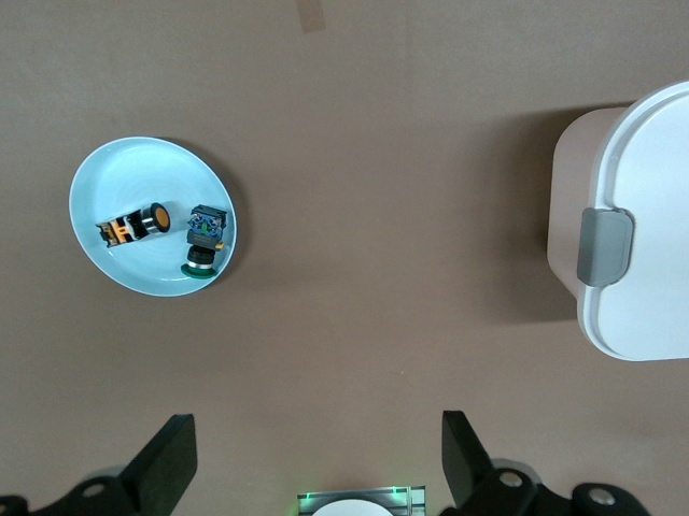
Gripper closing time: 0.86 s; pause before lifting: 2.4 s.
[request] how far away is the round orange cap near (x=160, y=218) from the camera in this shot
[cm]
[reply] about 46 centimeters
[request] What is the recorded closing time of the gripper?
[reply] The recorded closing time of the gripper is 0.86 s.
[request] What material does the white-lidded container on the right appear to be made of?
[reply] The container appears to be made of plastic.
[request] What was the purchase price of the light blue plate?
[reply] The price of the plate cannot be determined from the photo.
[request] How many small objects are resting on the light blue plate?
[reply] There are two small objects resting on the plate.
